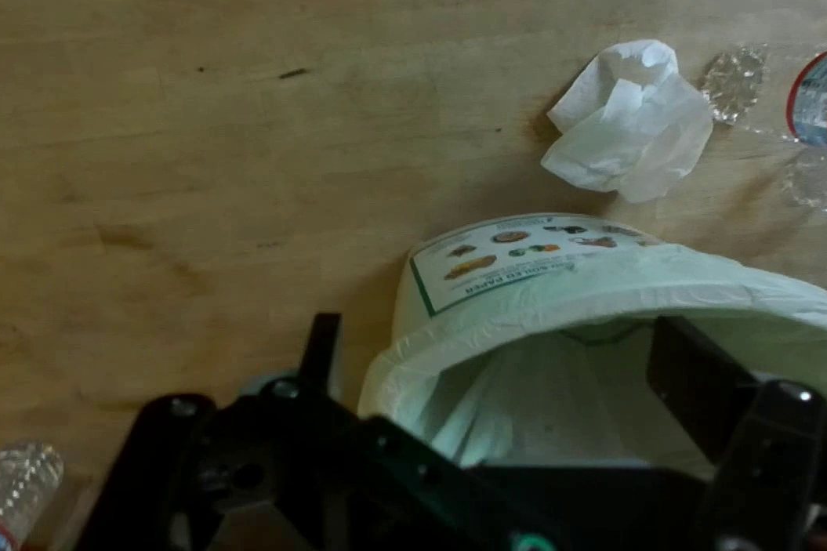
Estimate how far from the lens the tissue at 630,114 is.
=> That's 417 millimetres.
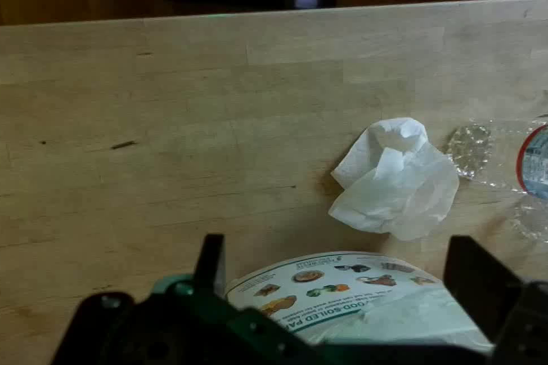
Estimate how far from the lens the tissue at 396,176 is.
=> That's 386 millimetres.
